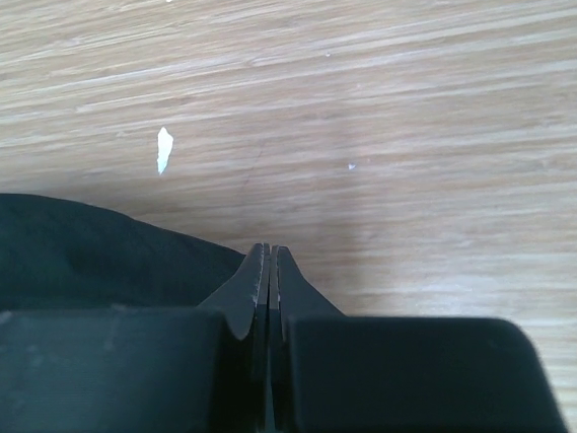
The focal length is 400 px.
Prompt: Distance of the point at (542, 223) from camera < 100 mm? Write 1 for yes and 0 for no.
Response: 0

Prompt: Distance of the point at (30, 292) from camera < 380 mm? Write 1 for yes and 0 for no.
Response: 1

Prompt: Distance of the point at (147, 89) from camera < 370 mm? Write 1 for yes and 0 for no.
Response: 1

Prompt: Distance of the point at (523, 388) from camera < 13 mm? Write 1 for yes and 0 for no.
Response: 0

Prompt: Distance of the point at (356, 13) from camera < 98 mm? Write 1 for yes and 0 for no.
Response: 0

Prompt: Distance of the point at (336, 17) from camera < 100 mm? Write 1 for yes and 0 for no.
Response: 0

